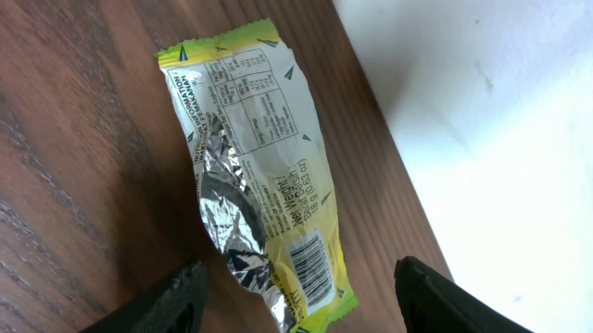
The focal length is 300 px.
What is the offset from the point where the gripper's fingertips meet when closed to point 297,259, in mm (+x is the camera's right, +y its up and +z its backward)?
(0, 2, -8)

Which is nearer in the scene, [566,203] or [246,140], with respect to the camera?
[246,140]

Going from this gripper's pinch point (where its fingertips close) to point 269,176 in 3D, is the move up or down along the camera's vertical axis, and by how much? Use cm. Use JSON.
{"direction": "up", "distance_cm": 3.1}

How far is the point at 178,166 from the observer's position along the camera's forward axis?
0.115 m

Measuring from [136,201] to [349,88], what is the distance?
117mm

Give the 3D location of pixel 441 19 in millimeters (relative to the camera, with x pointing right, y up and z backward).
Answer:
(60, 62, -125)

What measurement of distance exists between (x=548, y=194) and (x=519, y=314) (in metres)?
0.111

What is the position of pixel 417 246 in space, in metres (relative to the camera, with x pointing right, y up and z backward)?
(0.081, -0.055, -0.206)

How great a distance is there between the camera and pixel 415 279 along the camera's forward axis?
0.076 metres

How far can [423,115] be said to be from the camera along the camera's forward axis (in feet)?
0.527

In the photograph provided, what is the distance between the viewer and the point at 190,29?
0.116 meters

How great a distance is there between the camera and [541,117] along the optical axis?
0.120 meters

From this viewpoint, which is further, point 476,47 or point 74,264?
point 476,47

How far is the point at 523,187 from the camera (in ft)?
0.468

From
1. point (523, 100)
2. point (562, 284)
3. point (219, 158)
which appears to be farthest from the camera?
point (562, 284)

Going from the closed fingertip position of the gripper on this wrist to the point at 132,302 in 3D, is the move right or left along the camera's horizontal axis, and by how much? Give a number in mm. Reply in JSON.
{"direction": "left", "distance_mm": 37}

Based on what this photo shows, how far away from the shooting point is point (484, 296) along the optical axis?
0.700ft

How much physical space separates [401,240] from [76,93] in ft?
0.609

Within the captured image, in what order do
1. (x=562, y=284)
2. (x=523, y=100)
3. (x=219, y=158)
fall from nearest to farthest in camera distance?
(x=219, y=158)
(x=523, y=100)
(x=562, y=284)

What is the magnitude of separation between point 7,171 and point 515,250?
0.746ft

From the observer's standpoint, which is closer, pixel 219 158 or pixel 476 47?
pixel 219 158

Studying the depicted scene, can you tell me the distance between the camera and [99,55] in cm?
9.9

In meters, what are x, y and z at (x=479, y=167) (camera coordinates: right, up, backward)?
(0.093, 0.000, -0.154)

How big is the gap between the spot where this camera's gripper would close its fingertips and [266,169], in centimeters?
3.4

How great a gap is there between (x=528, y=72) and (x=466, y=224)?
102 mm

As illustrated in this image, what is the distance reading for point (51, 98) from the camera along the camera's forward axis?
9.3cm
